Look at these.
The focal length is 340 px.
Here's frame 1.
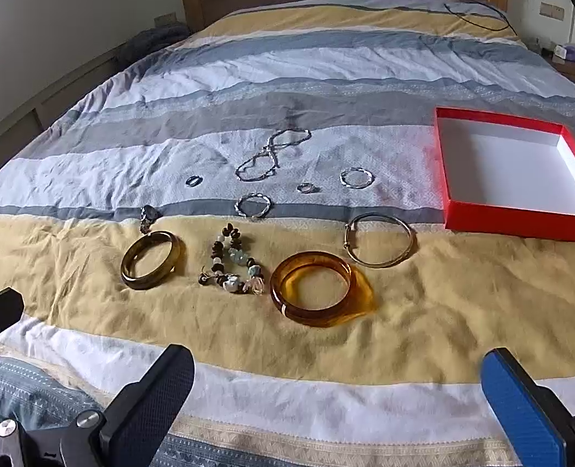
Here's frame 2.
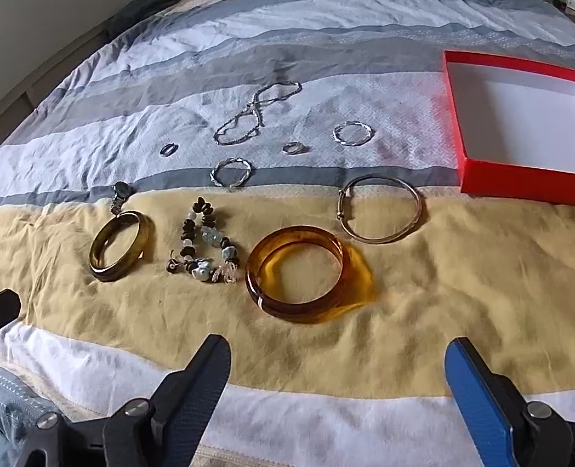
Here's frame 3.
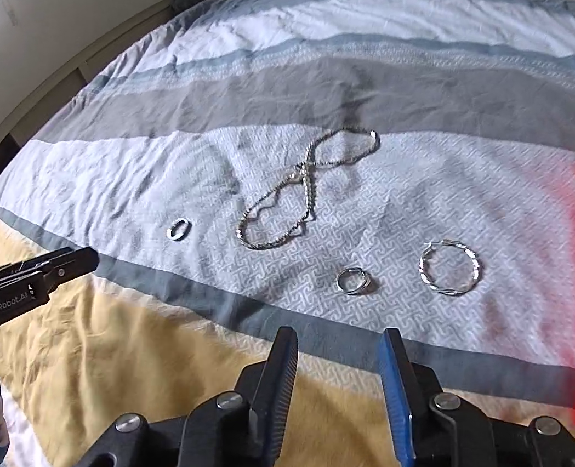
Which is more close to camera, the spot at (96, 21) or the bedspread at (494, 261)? The bedspread at (494, 261), it seems.
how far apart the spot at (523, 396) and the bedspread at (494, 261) Just about 0.087m.
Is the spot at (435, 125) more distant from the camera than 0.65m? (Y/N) N
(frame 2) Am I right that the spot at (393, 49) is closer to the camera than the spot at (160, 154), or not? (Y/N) N
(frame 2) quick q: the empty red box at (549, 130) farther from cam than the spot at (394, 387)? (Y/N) Y
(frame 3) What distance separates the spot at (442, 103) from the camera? About 0.290m from the camera.
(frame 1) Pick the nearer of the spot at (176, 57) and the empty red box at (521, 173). That's the empty red box at (521, 173).
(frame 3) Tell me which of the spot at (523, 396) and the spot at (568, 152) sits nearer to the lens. That would be the spot at (523, 396).
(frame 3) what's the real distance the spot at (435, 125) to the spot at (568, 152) About 0.124m.
